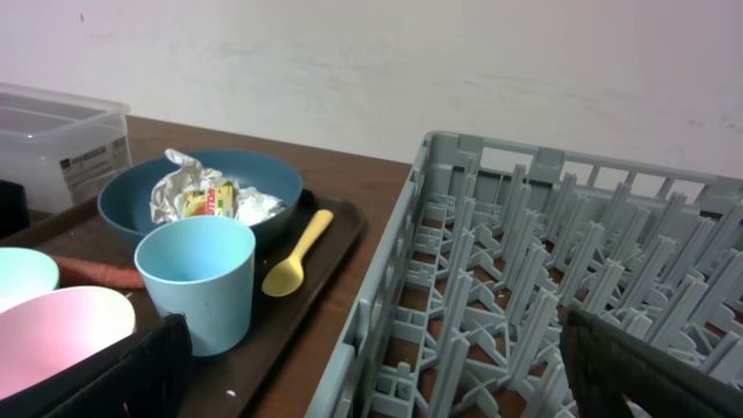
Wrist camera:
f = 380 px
Input: If the camera pans left, does the carrot stick seen at <81, 273> leave the frame later or earlier than whatever is at the centre right now? Return JSON.
Output: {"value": "later"}
Input: Is there more horizontal room between the carrot stick seen at <81, 273> and the left edge of the photo than between it and the right edge? Return JSON.
Output: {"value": "no"}
Input: With the camera turning leftward, would whatever is at the centre of the current view leave the shot earlier or later than the brown serving tray seen at <76, 236>? Return JSON.
Output: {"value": "earlier"}
